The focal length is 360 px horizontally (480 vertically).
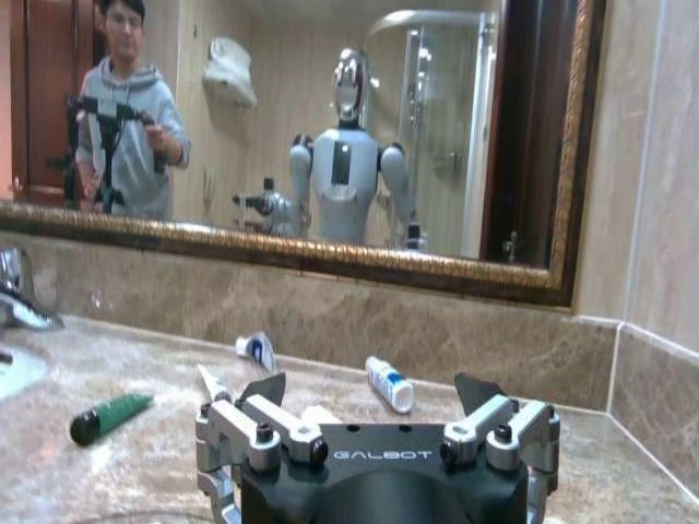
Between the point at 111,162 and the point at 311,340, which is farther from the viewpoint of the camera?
the point at 111,162

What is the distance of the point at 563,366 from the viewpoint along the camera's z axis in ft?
1.996

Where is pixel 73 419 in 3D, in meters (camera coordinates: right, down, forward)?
(-0.325, 0.132, 0.413)

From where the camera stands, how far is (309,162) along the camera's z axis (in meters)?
1.465

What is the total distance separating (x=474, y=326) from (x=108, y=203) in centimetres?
141.9

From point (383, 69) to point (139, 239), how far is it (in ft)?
5.820

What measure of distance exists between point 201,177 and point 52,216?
1.423 metres

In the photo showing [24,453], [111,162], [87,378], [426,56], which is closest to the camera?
[24,453]

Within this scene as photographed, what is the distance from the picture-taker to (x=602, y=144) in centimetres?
60.9

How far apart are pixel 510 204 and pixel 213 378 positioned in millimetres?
1334

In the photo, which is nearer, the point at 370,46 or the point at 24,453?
the point at 24,453

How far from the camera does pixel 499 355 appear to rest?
0.626 metres

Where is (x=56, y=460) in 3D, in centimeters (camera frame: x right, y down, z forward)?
(-32.1, 15.5, 38.5)

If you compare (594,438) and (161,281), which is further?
(161,281)

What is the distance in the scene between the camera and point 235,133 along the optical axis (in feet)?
7.603

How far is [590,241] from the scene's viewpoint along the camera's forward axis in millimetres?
607

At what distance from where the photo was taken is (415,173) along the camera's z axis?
80.14 inches

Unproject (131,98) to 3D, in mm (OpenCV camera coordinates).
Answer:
(-937, -548, 1505)

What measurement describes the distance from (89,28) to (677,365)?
2.453 m

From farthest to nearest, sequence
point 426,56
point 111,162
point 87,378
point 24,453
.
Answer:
1. point 426,56
2. point 111,162
3. point 87,378
4. point 24,453

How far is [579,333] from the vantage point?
23.65 inches

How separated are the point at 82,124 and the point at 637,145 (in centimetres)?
180.1

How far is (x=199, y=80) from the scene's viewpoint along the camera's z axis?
2.145 m
